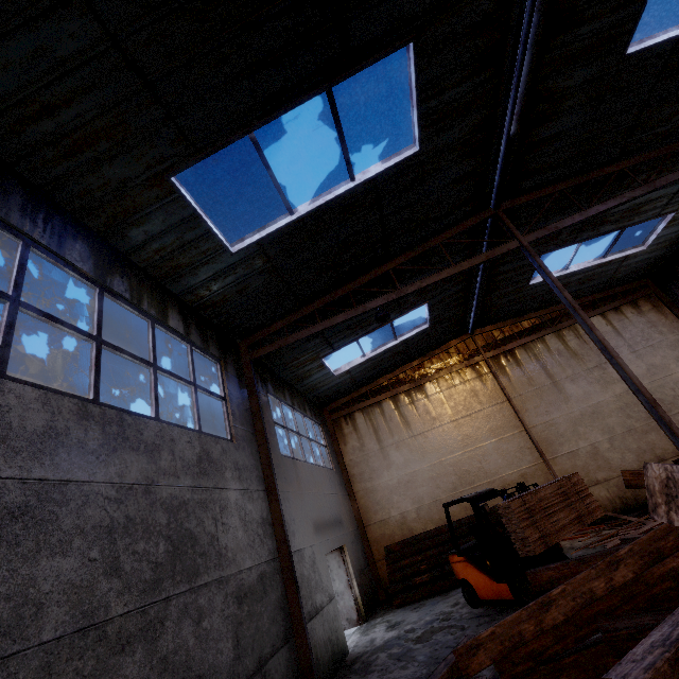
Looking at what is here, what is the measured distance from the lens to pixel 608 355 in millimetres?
7137

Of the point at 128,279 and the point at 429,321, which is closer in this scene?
the point at 128,279

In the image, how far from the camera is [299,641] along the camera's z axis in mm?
6418

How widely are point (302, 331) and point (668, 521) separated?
8.31 meters

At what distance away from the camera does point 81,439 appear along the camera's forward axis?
12.9 feet

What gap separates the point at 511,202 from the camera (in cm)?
927

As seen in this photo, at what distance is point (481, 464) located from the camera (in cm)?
1407

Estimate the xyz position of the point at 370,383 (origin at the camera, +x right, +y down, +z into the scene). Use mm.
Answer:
(1527, 2148, 16562)

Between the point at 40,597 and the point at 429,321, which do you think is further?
the point at 429,321

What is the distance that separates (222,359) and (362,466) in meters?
9.52

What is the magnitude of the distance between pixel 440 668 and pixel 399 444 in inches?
385

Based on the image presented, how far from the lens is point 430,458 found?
48.1ft

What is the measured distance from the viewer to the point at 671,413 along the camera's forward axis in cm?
1312

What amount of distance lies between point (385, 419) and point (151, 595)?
12641 mm

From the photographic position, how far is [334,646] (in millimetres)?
7887

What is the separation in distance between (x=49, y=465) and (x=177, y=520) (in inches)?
78.4

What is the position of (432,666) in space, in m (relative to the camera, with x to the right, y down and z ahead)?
(1.71, 6.02, 6.24)

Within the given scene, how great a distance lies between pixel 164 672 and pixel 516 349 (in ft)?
52.1

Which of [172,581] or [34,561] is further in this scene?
[172,581]

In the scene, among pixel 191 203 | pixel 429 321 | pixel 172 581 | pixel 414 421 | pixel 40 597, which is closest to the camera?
pixel 40 597

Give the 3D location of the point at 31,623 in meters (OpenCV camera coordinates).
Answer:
(-2.58, 2.38, 2.85)

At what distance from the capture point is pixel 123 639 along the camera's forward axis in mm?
3498

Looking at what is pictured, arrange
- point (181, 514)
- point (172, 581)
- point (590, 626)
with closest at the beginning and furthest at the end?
point (590, 626) < point (172, 581) < point (181, 514)
